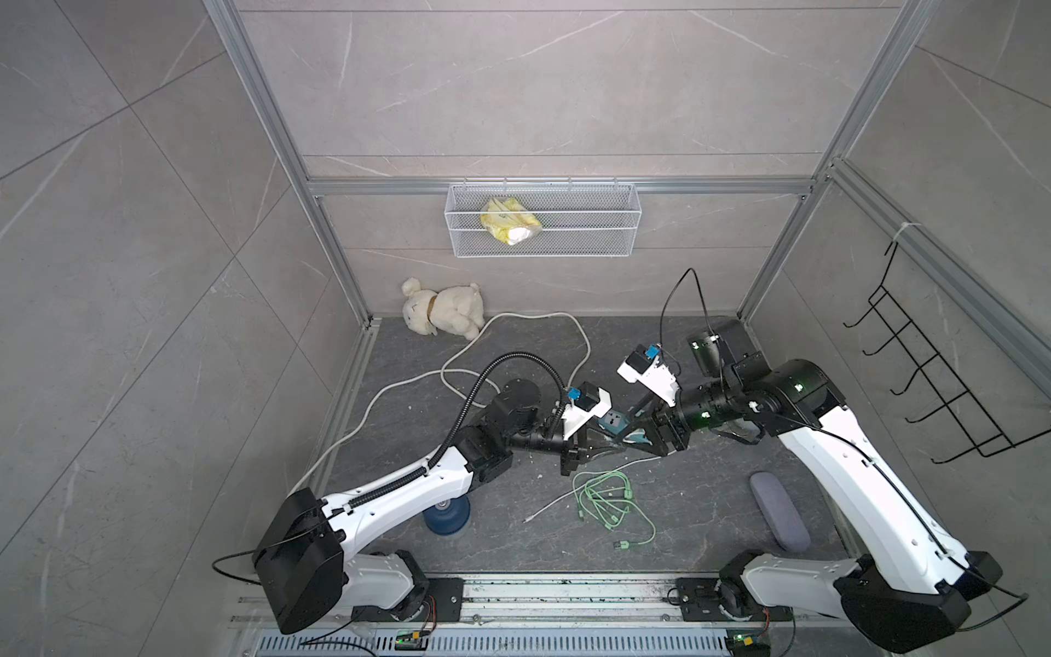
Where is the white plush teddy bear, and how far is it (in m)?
(457, 309), 1.112 m
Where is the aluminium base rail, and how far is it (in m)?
(645, 614), 0.743 m
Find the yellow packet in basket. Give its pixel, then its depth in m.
(506, 217), 0.871 m
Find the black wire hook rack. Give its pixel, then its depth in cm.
(928, 361), 68.7 cm
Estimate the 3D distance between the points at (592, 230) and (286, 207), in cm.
69.5
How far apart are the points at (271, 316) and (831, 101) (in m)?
1.250
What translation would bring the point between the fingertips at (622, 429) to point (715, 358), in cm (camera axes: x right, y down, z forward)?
9.2, -11.5, -12.3
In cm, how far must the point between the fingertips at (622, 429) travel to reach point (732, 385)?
19.8
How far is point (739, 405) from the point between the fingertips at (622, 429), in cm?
19.8
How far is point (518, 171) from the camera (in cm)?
92.8
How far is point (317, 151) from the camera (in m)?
0.897
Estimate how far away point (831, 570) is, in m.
0.512
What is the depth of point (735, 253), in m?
1.107
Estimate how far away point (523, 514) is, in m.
0.859
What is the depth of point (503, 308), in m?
1.251
